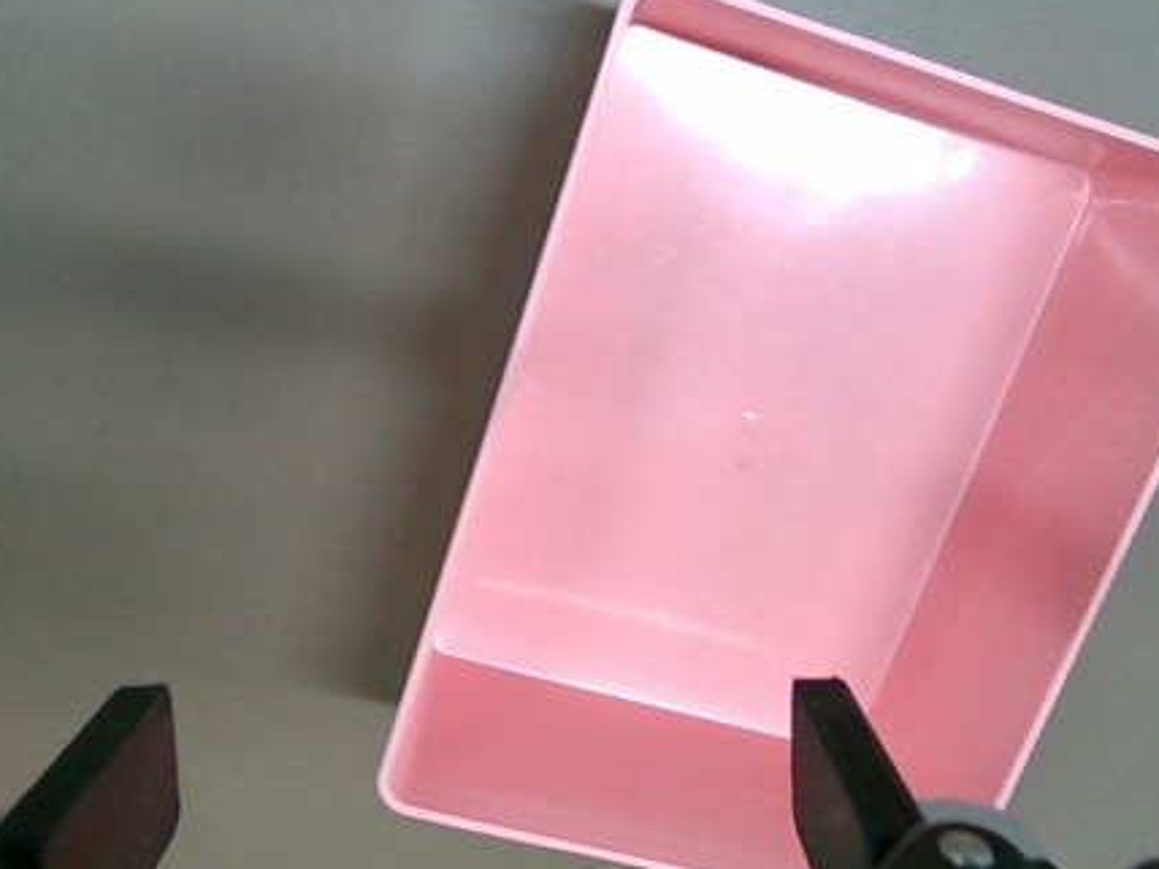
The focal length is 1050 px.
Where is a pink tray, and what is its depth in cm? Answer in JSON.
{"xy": [867, 339], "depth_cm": 46.0}
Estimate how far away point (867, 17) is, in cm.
42.8
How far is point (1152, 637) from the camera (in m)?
0.506
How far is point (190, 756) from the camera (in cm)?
49.6
